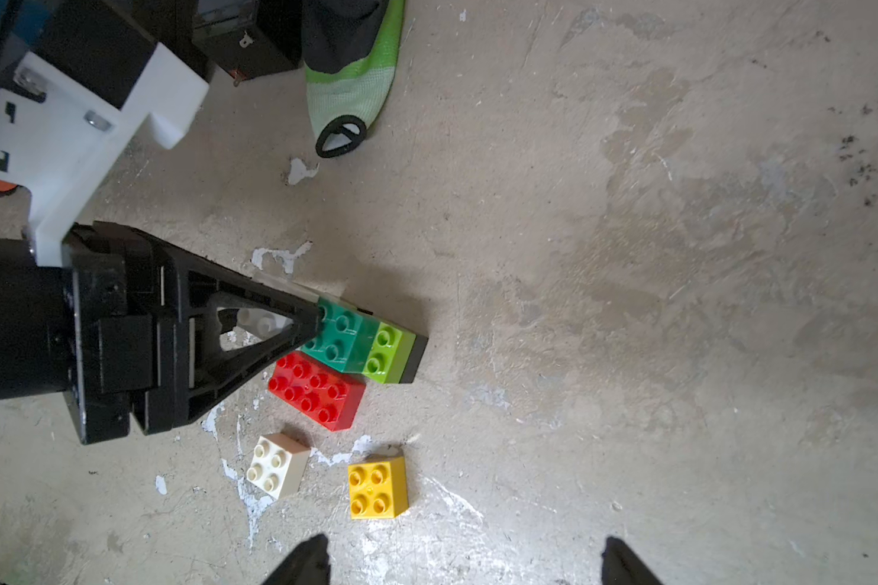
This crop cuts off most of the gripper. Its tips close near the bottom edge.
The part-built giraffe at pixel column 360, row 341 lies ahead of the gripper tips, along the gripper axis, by 0.149 meters.
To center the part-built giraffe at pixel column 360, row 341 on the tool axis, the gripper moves 0.059 meters to the left and 0.022 meters down.
